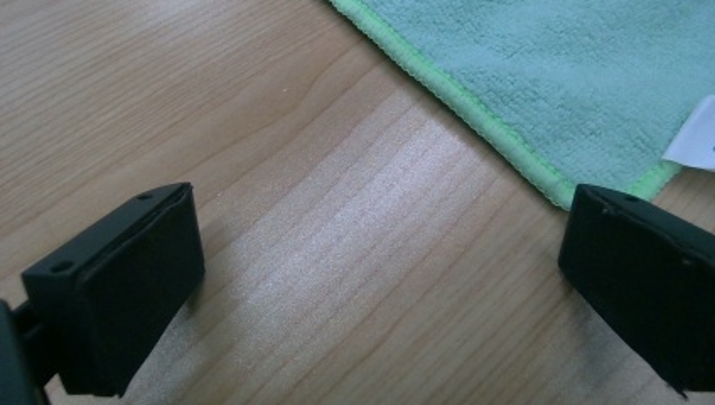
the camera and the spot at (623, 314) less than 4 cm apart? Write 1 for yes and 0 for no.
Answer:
0
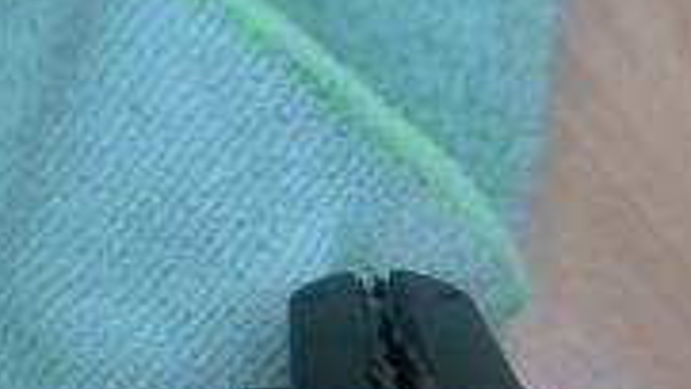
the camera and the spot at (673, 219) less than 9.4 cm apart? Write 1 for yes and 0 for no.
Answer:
0
